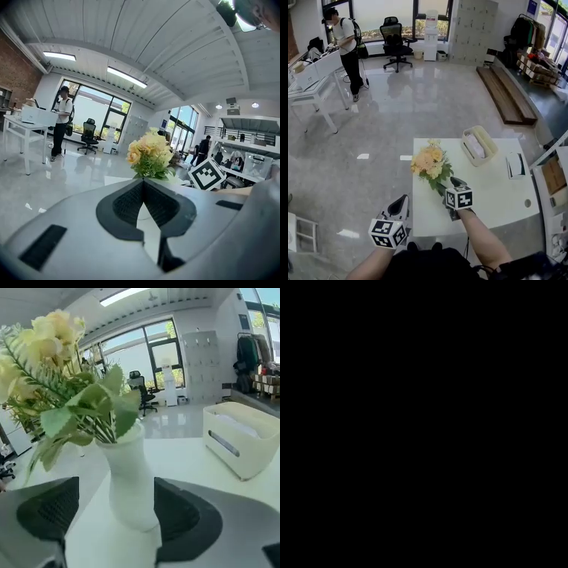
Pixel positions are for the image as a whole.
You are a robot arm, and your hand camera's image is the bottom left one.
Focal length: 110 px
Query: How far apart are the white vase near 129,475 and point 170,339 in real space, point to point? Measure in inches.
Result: 158.5 in
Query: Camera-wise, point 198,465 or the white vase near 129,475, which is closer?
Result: the white vase near 129,475
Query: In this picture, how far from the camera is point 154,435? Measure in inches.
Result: 79.1 in
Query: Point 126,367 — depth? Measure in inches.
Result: 141.5 in
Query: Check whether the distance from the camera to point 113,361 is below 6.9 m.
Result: yes
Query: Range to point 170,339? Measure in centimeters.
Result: 293.9 cm
